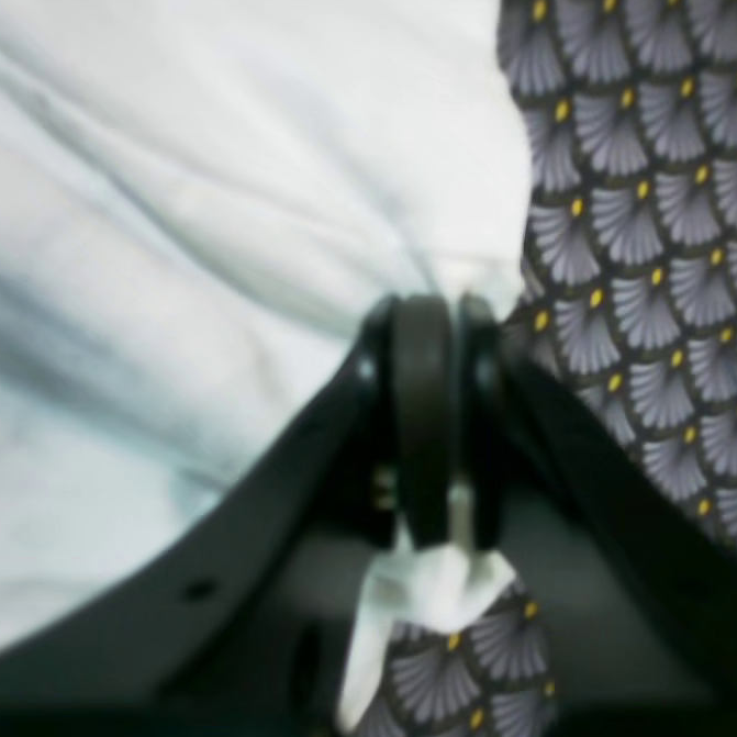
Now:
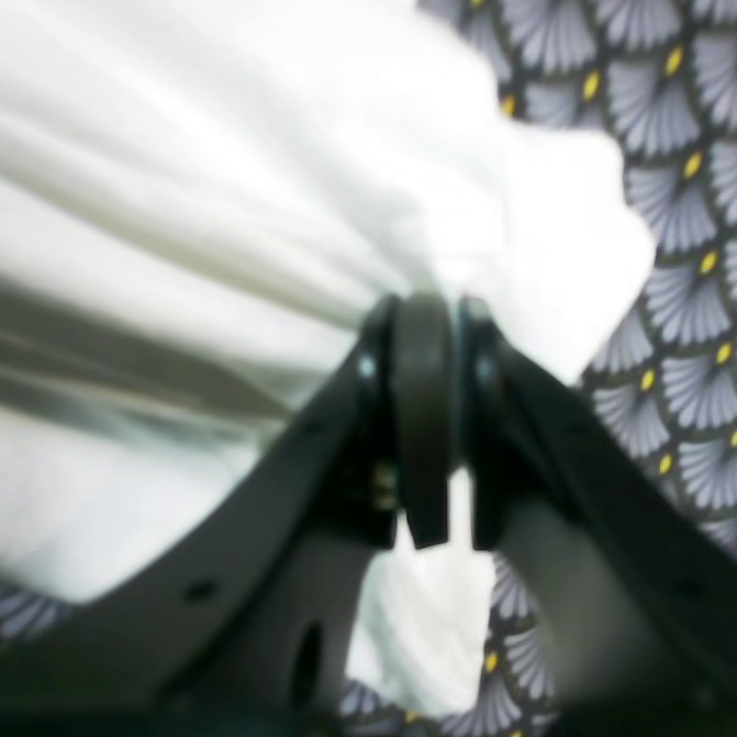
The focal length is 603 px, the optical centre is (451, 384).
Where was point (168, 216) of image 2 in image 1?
out of view
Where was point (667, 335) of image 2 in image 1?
out of view
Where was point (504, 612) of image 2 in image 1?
out of view
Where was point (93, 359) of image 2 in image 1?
out of view
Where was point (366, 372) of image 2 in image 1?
on the gripper
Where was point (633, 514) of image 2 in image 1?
on the gripper
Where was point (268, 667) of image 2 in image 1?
on the gripper
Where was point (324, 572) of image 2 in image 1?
on the gripper
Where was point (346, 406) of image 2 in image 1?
on the gripper
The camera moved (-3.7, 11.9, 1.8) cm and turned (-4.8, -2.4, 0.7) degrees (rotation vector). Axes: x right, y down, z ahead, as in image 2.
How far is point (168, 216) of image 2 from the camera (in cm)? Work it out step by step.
Same point in image 1: out of view, so can't triangulate
Depth by eye ≈ 11.8 cm
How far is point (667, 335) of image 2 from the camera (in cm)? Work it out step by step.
Same point in image 1: out of view, so can't triangulate
Depth by eye ≈ 18.7 cm
